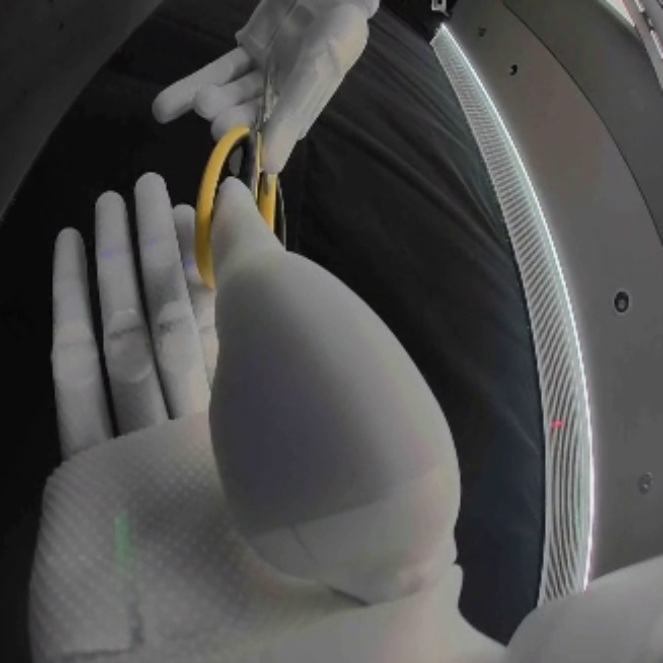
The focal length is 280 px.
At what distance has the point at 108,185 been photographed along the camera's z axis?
37.1cm

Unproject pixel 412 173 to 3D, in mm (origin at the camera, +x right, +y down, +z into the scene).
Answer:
(331, -470, 969)

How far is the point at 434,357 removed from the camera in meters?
0.79

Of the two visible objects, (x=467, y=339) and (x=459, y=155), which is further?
(x=459, y=155)

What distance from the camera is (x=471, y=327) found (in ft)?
3.12

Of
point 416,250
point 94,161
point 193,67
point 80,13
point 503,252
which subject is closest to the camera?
point 80,13

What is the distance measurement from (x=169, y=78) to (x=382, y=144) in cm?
73.5

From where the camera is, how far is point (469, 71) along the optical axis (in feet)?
5.33

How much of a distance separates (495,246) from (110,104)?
5.341ft

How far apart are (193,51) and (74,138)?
41.8cm

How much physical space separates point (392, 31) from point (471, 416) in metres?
1.99

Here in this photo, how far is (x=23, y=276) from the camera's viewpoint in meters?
0.26

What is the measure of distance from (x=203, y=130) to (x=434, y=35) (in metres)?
2.62

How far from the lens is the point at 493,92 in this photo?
147.2cm

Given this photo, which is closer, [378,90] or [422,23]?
[378,90]

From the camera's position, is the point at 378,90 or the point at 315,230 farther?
the point at 378,90

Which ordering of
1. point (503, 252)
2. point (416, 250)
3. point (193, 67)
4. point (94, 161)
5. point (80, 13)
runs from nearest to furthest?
point (80, 13), point (94, 161), point (193, 67), point (416, 250), point (503, 252)

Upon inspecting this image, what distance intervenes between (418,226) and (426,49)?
1.88 metres

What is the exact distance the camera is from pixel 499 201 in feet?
4.86

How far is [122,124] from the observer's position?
400 mm

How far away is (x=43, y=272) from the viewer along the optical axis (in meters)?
0.29

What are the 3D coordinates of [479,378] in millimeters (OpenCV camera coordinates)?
(526, 143, 920)

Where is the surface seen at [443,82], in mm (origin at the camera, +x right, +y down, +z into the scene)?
(932, -1428, 1646)
